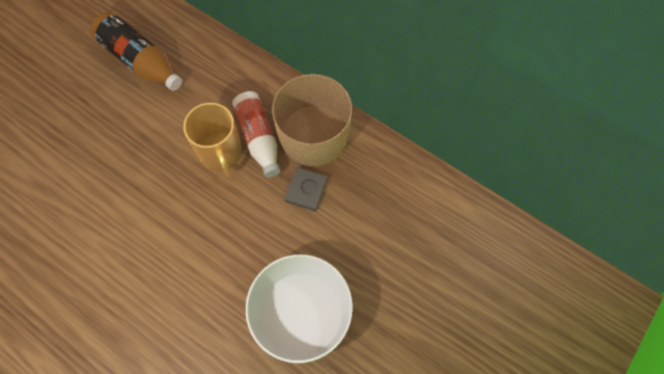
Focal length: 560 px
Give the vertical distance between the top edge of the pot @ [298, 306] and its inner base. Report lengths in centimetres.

7.2 cm

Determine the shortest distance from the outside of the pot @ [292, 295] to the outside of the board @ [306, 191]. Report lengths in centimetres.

10.7 cm

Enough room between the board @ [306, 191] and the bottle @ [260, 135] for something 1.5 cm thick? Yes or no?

Yes

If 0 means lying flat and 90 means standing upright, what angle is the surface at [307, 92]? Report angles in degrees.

87°

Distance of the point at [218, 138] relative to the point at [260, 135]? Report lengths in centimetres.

10.2 cm

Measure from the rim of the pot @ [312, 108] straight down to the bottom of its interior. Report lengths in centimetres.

10.4 cm

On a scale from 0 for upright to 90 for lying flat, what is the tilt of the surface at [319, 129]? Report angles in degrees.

90°

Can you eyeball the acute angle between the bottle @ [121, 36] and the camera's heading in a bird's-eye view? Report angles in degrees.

49°

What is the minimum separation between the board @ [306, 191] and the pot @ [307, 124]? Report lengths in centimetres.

1.2 cm

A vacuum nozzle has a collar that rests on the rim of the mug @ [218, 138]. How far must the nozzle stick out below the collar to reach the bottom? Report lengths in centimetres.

10.6 cm

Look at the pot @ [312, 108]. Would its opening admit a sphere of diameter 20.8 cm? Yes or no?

No

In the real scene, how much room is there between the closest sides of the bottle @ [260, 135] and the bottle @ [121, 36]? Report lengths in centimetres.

11.4 cm

